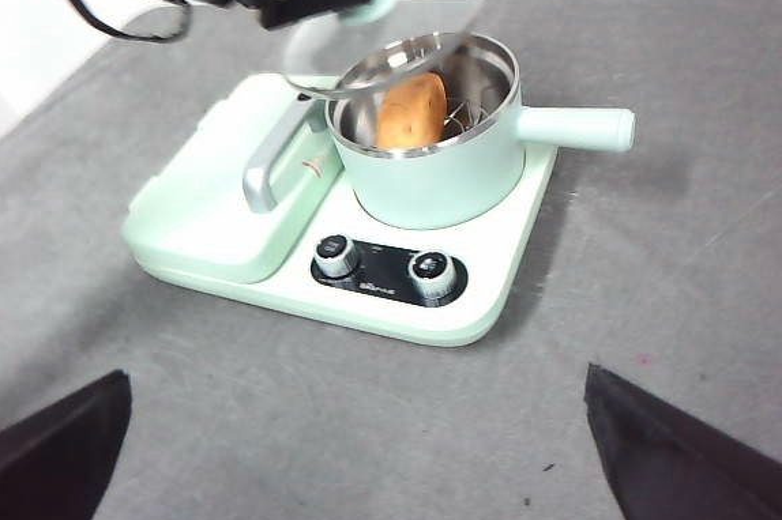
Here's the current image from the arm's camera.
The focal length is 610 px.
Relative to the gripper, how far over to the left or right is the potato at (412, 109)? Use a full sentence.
Measured sideways from the fingers, the position of the potato at (412, 109) is 4.4 cm right.

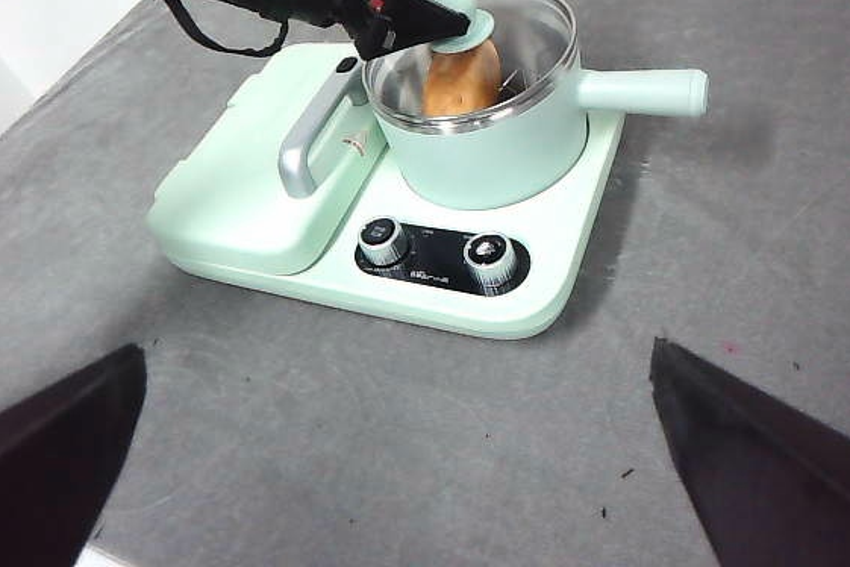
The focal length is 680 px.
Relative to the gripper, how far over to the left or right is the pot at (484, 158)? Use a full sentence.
Measured sideways from the fingers, the position of the pot at (484, 158) is 6.0 cm right.

